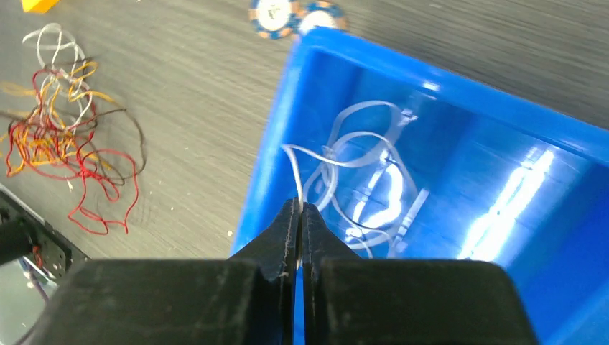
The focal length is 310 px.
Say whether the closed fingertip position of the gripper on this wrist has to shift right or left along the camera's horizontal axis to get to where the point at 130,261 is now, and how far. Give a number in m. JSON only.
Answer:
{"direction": "left", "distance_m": 0.017}

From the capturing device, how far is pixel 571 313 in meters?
0.162

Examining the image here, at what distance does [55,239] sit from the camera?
47.5 centimetres

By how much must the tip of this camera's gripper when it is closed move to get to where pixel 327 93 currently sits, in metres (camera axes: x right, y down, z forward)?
(0.015, -0.063, 0.032)

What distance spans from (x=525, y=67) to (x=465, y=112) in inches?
1.56

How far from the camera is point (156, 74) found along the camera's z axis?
12.08 inches

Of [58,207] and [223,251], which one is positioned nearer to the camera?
[223,251]

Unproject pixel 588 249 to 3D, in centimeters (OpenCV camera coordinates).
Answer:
(15.8, 4.3, 17.2)

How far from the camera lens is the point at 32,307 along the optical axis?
1.917 ft

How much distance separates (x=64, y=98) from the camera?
383 mm

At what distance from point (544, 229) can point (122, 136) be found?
40.1 centimetres

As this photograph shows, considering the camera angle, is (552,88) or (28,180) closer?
(552,88)

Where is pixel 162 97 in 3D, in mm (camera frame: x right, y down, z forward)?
(-144, -76, 310)

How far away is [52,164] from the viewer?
434 mm

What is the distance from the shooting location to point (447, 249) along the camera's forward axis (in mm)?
222

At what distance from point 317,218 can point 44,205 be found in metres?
0.544

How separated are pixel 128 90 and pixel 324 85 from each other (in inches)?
10.15

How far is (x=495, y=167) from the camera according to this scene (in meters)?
0.196

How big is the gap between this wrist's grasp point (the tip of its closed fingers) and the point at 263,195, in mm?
37

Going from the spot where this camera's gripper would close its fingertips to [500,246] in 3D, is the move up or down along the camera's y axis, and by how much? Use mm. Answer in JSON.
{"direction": "down", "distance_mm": 32}

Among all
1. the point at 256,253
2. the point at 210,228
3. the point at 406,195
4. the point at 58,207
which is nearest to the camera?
the point at 256,253

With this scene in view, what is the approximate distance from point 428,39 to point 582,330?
181mm

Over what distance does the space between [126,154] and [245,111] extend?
0.588 feet

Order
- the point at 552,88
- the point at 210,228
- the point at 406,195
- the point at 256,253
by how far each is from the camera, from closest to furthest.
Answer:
the point at 256,253, the point at 552,88, the point at 406,195, the point at 210,228

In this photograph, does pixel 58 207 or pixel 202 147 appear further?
pixel 58 207

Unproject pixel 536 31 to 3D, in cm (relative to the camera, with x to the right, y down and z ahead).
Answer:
(13.0, -8.0, 17.4)

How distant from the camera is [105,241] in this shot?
1.398 ft
